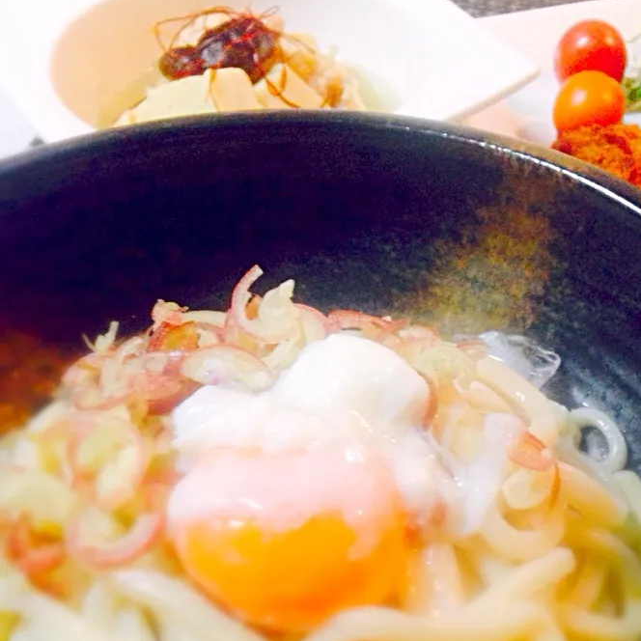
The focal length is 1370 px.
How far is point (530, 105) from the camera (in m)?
0.42
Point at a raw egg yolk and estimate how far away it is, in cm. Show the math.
Location: (296, 546)
Opposite edges: (178, 551), (408, 534)
Size in the image = √((408 - 178)² + (551 - 534)²) = 231 px
Actual size ≈ 4.1 cm
Distance from the camera = focal length · actual size / size in the image = 1370 · 4.1 / 231 = 24.3 cm
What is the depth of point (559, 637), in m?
0.24
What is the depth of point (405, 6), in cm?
40.2
